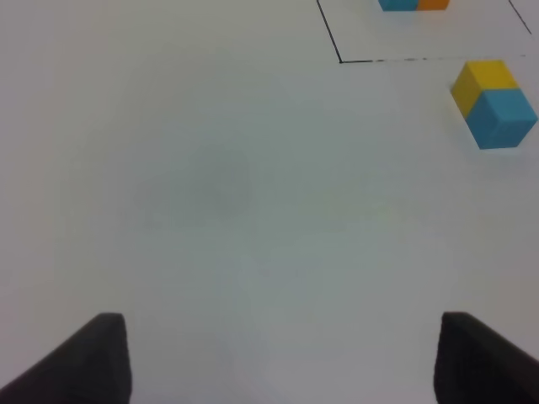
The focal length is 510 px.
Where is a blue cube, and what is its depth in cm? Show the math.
Location: (502, 117)
Edges: (499, 89), (503, 147)
Span in the image = √((503 - 499)² + (147 - 89)²) = 58 px
Real span ≈ 5.3 cm
Distance from the camera = focal length × real span / span in the image = 510 × 5.3 / 58 = 46.6 cm
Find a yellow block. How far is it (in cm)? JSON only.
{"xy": [480, 76], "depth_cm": 48.5}
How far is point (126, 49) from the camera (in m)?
0.496
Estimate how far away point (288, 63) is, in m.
0.516
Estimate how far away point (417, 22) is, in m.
0.585
